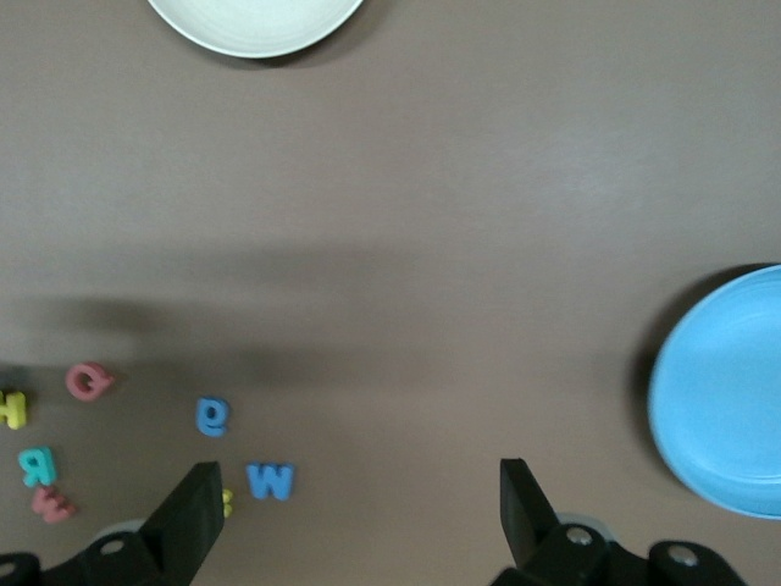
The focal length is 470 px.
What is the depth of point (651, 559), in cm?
9.8
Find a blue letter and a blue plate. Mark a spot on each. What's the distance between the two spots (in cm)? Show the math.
Blue letter: at (266, 476), depth ≈ 40.9 cm
Blue plate: at (714, 402), depth ≈ 36.7 cm
Gap in the image plane ≈ 36.9 cm
Depth gap = 40.9 − 36.7 = 4.2 cm
Straight-line distance = √(gap in the image plane² + depth gap²) = √(36.9² + 4.2²) = 37.1 cm
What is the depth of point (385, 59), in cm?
35.4
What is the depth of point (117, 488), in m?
0.430
